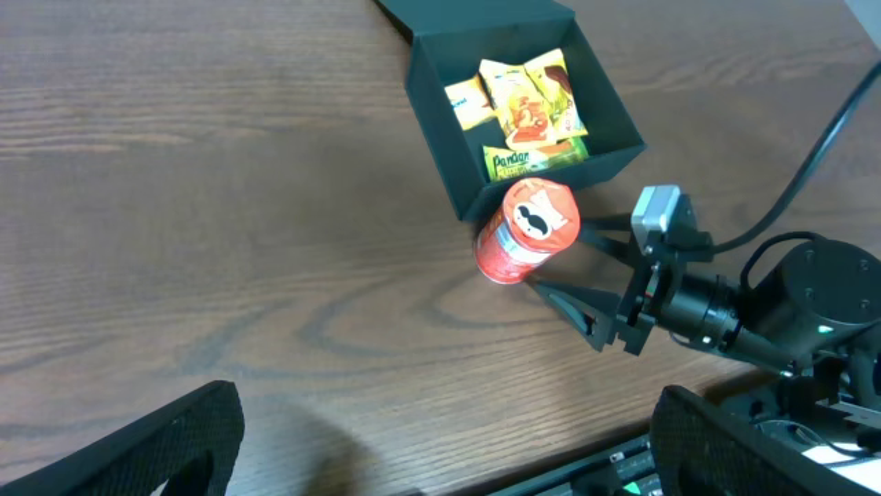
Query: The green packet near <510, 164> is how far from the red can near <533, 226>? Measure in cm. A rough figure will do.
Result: That's roughly 13cm.
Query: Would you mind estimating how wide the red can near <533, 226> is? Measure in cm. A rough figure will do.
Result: Maybe 6cm.
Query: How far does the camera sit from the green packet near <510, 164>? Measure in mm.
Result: Somewhere near 486mm.
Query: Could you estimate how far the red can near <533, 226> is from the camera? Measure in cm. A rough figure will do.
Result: Its depth is about 37cm.
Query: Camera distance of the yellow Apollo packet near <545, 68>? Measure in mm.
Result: The yellow Apollo packet near <545, 68> sits about 526mm away.
